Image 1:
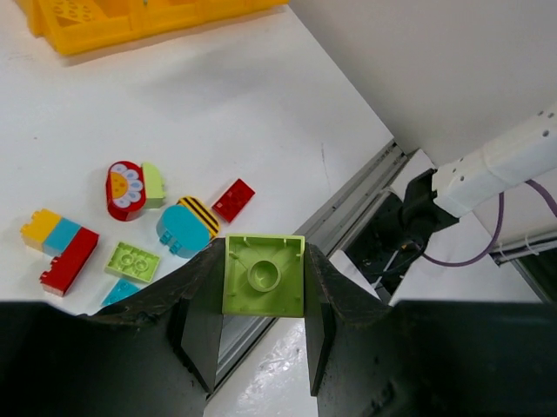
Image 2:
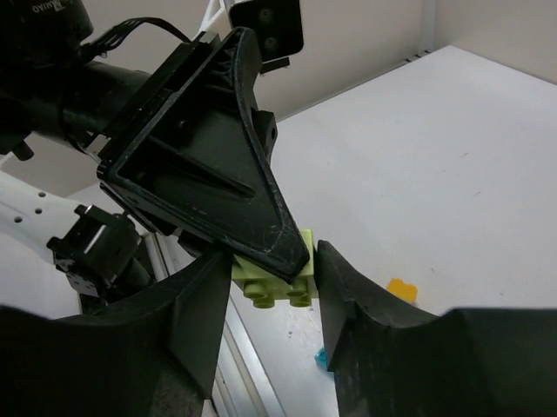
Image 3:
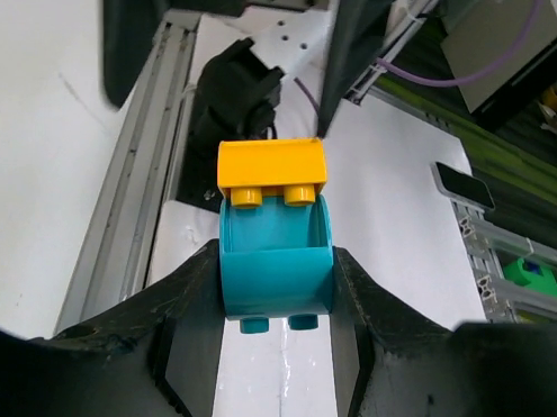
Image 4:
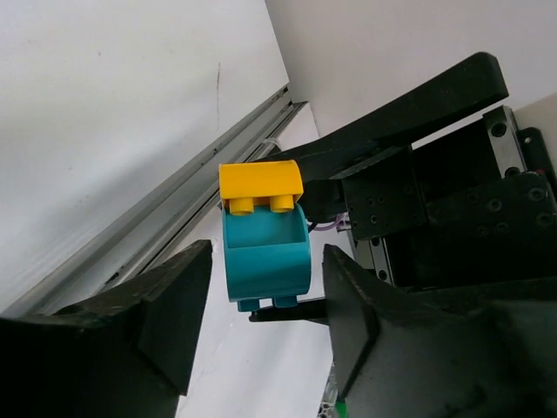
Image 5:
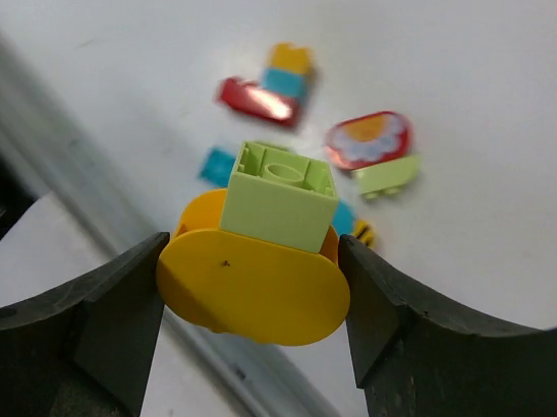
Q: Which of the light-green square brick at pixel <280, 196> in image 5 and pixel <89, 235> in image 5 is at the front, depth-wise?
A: the light-green square brick at pixel <280, 196> in image 5
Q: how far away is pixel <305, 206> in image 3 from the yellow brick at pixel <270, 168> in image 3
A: 1.7 cm
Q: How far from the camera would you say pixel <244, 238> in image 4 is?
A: 12.9 cm
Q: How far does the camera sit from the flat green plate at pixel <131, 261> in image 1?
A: 36.7 cm
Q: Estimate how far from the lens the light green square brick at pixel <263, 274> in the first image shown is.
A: 13.7 cm
